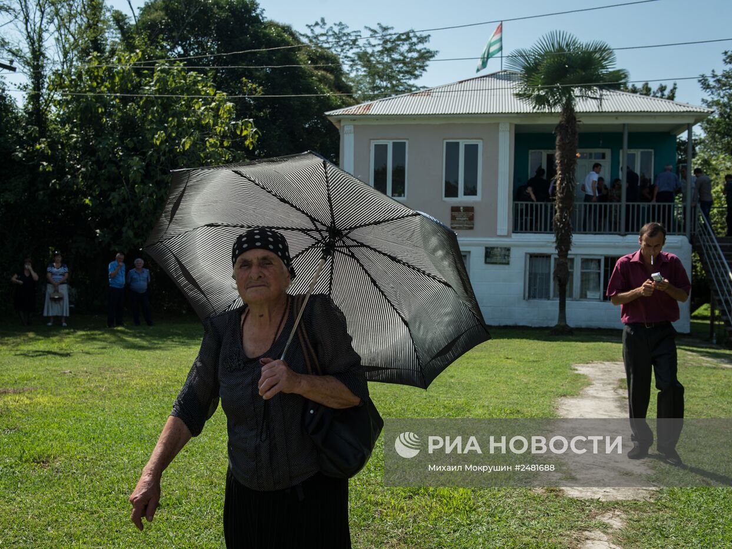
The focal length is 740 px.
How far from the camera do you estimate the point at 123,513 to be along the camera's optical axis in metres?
5.07

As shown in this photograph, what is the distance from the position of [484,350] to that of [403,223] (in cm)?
1325

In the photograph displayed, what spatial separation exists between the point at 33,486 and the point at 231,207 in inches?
130

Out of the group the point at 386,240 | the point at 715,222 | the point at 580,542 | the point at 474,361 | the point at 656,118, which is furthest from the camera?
the point at 715,222

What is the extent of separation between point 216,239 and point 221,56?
114 ft

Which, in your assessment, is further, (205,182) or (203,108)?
(203,108)

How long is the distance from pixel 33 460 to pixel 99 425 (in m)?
1.39

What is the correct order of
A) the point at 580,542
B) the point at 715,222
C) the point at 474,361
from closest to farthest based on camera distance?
the point at 580,542, the point at 474,361, the point at 715,222

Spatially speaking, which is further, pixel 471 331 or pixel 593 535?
pixel 593 535

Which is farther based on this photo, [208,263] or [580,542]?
[580,542]

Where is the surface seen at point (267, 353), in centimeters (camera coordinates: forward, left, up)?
(289, 38, -31)

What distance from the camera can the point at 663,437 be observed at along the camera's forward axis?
6.40 m

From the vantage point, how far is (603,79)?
2123 cm

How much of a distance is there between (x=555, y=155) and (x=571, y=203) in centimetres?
184

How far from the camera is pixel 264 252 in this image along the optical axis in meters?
3.01

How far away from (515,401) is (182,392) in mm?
6936

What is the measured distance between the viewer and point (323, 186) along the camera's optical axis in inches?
131

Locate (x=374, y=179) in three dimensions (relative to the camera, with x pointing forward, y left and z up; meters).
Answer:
(25.17, -0.28, 3.21)

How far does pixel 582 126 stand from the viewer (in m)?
24.1

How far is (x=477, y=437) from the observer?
7.19 metres

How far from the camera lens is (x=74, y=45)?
2768cm

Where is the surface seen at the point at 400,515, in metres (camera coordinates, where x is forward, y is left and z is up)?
(5.07, -0.24, -1.65)

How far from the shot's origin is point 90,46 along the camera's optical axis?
92.2 ft
